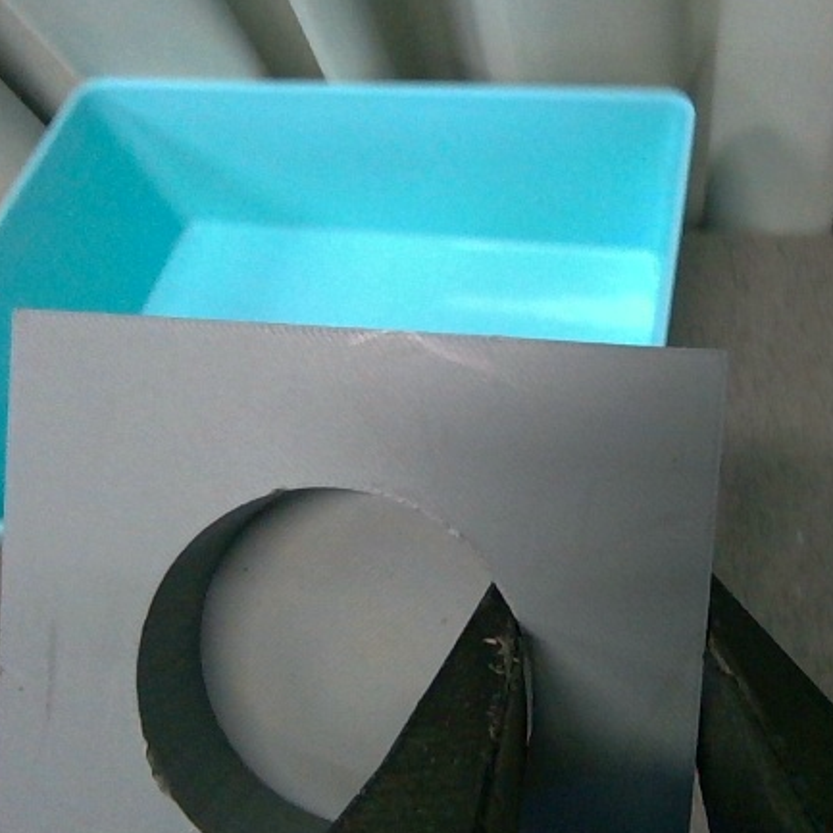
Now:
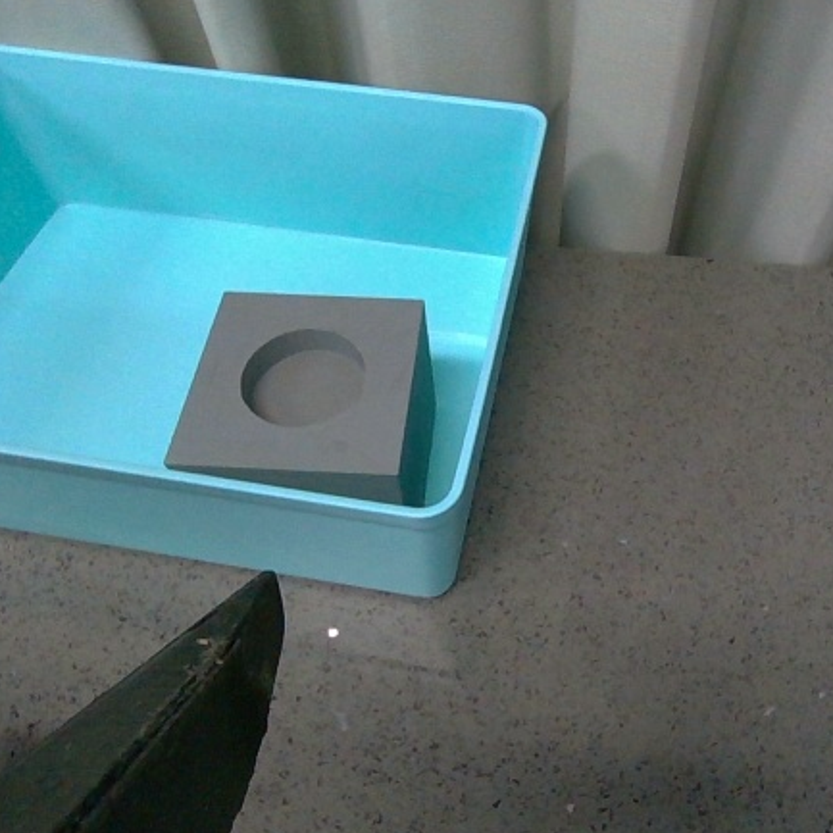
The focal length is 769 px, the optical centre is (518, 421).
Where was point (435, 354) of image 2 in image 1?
hidden
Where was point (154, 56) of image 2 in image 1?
[259, 66]
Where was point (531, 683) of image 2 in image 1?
hidden
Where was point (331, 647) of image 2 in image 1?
hidden
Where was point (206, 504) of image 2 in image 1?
hidden
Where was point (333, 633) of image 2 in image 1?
hidden
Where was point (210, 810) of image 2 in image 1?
on the gripper
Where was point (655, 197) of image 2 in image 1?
[821, 173]
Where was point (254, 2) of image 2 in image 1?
[362, 7]
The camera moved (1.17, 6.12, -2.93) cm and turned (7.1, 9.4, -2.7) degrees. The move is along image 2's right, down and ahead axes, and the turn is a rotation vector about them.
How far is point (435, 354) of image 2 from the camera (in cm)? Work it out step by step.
Same point in image 1: hidden, so can't triangulate
Estimated depth ~ 42.2 cm
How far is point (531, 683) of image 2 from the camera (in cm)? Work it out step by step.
Same point in image 1: hidden, so can't triangulate
Estimated depth ~ 32.2 cm
